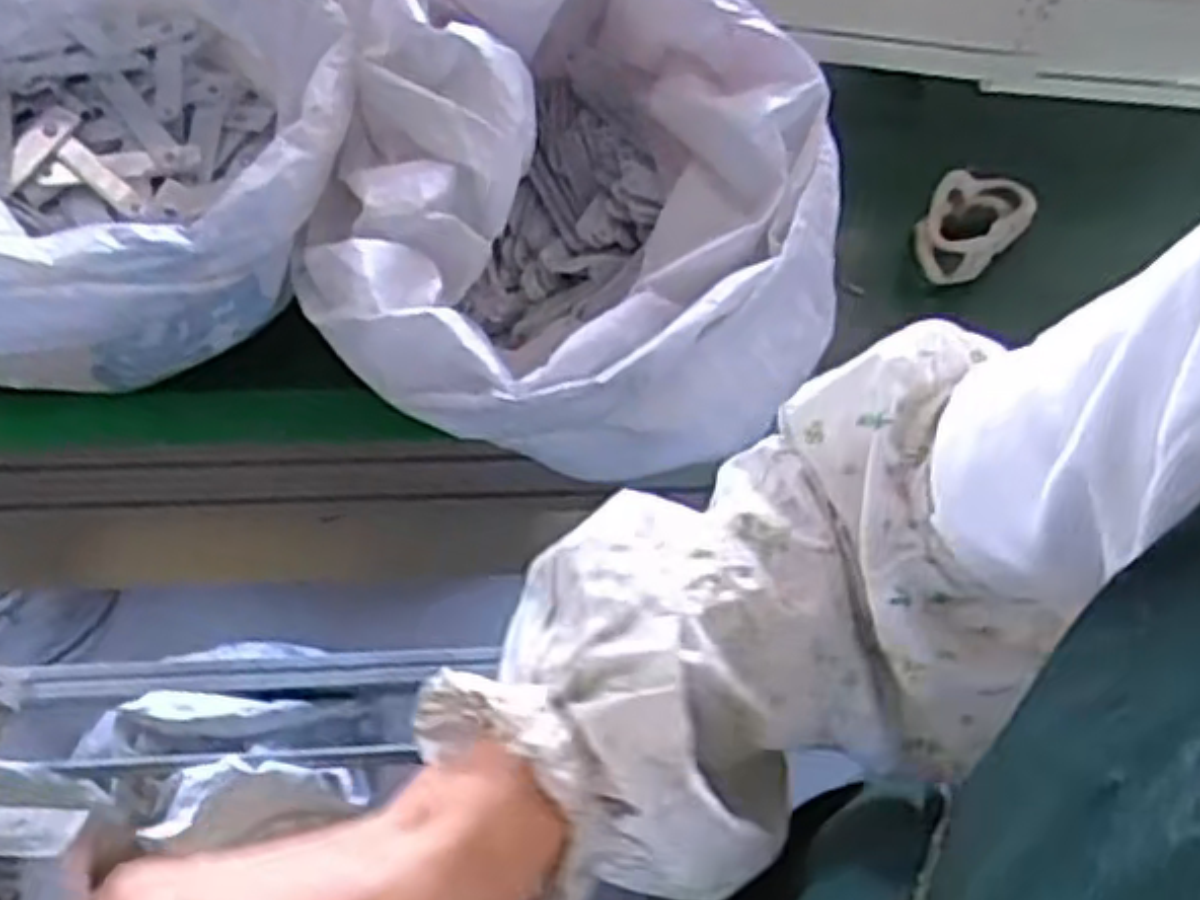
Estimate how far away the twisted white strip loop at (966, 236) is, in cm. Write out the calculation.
Endpoints: (913, 227), (1030, 227)
Actual size ≈ 8.4 cm
Size in pixels = 1030 - 913 = 117 px
Focal length ≈ 1210 px
Depth = focal length × actual size / size in pixels = 1210 × 8.4 / 117 = 86.9 cm
